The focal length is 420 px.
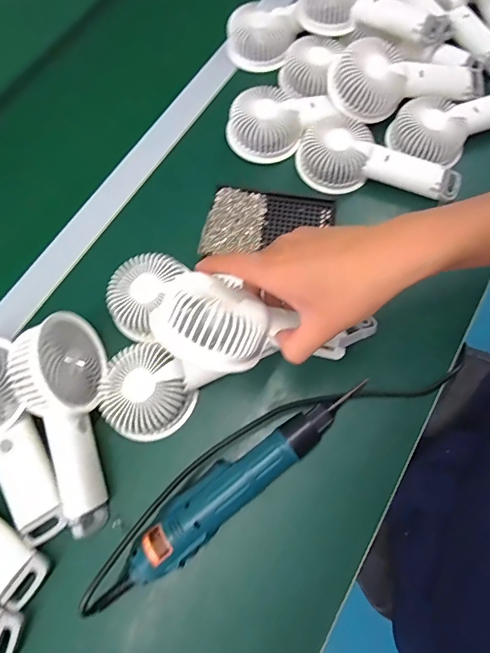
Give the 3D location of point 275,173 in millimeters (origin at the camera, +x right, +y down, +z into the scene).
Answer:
(39, -189, 494)

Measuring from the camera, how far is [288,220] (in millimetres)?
454

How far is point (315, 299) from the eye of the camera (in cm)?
29.1

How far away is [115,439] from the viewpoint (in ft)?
1.371

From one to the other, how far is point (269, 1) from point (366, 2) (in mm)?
199

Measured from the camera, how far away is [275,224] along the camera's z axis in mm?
453

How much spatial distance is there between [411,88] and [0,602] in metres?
0.628

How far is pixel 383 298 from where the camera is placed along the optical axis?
0.913ft

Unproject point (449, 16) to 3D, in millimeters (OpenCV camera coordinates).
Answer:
(250, -381, 455)

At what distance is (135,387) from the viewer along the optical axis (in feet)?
1.306

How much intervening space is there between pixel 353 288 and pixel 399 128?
0.283m

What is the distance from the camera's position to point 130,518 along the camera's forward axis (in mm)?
413

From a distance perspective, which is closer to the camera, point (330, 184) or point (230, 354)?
point (230, 354)

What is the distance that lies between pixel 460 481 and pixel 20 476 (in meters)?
0.405

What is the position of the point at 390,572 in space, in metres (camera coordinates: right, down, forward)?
(0.164, 0.267, 0.484)

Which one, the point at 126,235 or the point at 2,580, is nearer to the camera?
the point at 2,580

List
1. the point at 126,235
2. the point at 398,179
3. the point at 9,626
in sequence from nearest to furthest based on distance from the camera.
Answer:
1. the point at 9,626
2. the point at 398,179
3. the point at 126,235

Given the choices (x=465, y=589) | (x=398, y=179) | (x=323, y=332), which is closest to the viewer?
(x=323, y=332)

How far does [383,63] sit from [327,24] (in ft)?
0.351

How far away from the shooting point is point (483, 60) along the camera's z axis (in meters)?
0.467

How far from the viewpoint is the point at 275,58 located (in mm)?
496

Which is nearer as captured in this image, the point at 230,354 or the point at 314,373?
the point at 230,354

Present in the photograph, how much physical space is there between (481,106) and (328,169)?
197mm
